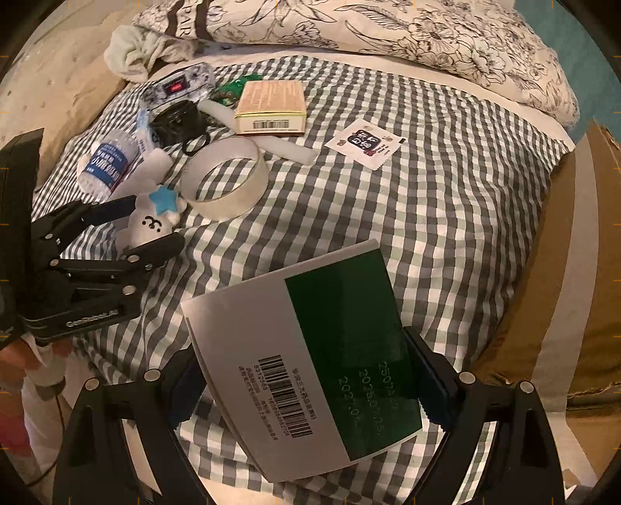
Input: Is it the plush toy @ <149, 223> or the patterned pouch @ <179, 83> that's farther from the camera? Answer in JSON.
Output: {"result": "patterned pouch"}
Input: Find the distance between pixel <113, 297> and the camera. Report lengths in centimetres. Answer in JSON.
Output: {"result_cm": 10}
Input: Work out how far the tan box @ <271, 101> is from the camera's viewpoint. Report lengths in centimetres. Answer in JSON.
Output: {"result_cm": 22}
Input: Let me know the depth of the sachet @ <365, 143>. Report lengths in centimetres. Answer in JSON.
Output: {"result_cm": 23}
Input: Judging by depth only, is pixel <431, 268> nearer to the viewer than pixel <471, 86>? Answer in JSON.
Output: {"result": true}
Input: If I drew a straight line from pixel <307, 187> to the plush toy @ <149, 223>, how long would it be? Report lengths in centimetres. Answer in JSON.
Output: {"result_cm": 14}
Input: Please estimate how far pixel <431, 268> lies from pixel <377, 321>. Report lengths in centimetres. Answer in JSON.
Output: {"result_cm": 11}
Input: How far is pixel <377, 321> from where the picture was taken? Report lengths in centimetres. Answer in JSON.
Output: {"result_cm": 9}
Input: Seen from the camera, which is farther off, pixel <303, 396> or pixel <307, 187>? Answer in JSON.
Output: {"result": "pixel <307, 187>"}
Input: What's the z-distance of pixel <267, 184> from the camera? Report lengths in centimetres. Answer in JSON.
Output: {"result_cm": 21}
